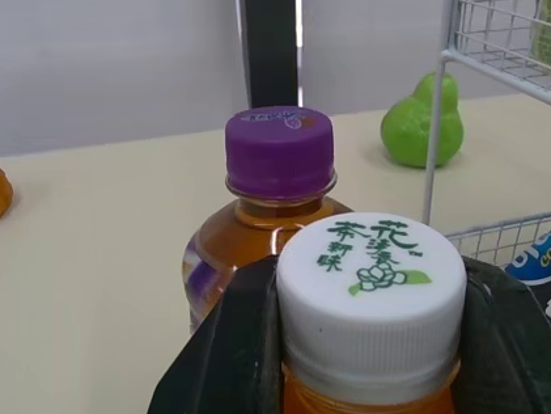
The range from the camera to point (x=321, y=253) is 3 in.
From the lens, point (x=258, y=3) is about 27 in away.
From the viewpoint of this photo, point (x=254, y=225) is 6 in away.
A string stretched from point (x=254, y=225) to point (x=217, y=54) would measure 24 in.
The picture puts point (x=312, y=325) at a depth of 3 in.
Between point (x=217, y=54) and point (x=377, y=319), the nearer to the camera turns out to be point (x=377, y=319).
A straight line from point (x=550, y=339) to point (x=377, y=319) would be 1 in long.
